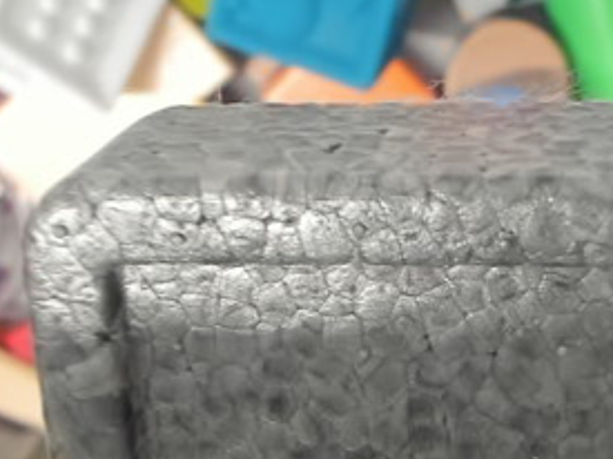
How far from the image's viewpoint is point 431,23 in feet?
1.397

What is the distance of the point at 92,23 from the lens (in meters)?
0.386

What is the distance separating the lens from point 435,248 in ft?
0.258

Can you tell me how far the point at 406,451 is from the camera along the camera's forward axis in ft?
0.277

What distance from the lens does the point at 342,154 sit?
0.282ft

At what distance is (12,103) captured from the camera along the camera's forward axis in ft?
1.413

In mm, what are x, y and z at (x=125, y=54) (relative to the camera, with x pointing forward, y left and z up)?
(397, 60, 58)

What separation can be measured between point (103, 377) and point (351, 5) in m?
0.278

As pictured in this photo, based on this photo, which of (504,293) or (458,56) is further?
(458,56)

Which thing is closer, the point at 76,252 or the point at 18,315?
the point at 76,252

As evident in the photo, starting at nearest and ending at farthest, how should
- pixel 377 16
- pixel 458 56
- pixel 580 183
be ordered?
pixel 580 183 < pixel 377 16 < pixel 458 56

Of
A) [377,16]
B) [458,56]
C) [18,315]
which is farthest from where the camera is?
[18,315]

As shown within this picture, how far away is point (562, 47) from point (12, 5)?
0.183 metres

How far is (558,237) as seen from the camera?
0.251ft

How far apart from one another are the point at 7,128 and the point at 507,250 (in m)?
0.377

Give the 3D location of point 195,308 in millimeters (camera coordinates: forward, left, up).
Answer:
(84, 8, -6)

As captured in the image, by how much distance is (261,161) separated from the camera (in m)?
0.084

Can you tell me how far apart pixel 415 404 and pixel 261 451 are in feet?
0.042

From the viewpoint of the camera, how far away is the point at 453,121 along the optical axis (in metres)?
0.097

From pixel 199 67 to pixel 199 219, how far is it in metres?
0.343

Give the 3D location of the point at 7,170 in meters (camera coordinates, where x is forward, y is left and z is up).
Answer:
(0.437, 0.108, 0.021)
